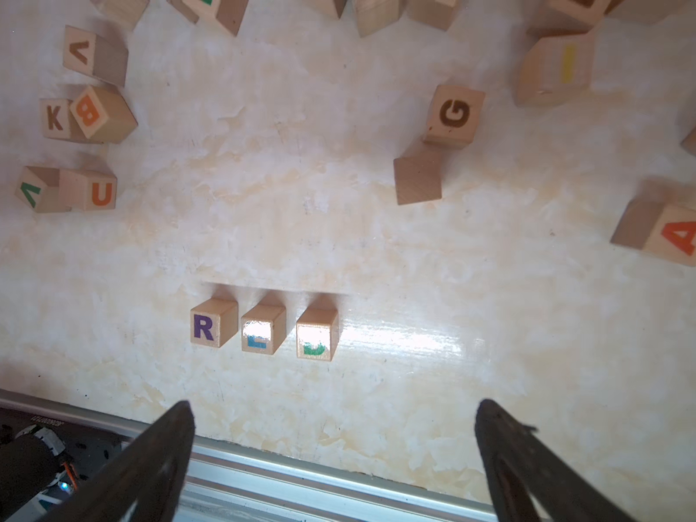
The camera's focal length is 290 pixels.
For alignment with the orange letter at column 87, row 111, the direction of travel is left.
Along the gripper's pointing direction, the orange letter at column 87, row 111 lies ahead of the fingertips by twenty centimetres.
